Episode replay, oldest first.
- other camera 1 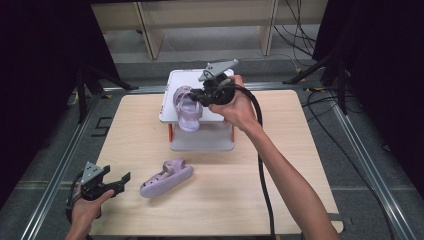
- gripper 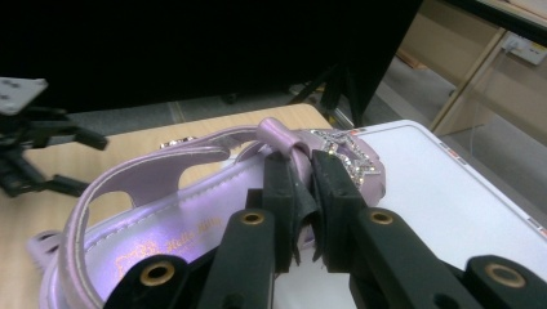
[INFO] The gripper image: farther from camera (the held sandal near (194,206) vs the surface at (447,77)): the surface at (447,77)
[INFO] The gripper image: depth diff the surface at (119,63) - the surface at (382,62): -0.28 m
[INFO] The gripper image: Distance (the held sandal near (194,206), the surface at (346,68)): 1.50 m
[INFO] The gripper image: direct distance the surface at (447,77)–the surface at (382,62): 0.44 m
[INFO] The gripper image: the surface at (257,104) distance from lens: 1.62 m
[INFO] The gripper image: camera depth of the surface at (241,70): 1.39 m
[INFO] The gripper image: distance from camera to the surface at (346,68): 1.50 m
